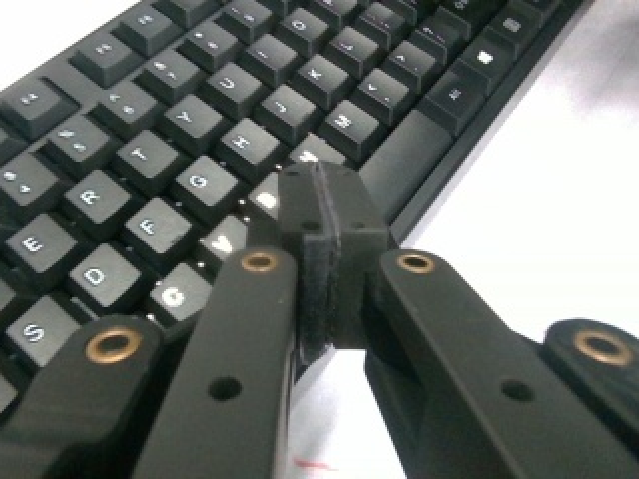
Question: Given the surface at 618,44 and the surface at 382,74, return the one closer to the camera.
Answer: surface at 382,74

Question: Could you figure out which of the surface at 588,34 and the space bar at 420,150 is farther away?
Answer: surface at 588,34

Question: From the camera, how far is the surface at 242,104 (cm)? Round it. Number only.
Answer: 14

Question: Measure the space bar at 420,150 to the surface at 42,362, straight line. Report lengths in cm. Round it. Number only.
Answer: 12

